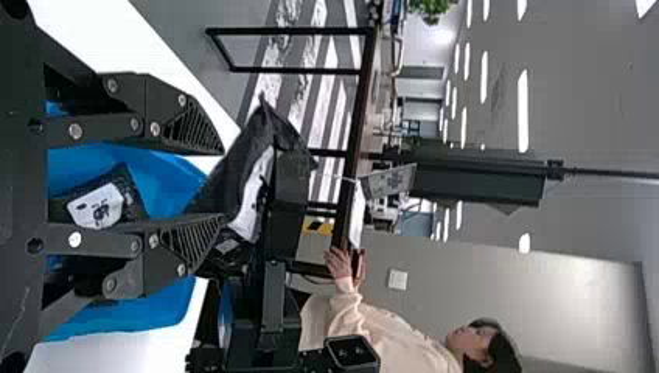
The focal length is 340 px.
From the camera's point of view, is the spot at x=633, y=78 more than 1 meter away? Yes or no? Yes
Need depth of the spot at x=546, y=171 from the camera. ~1.65 meters
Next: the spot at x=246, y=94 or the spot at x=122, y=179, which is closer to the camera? The spot at x=122, y=179
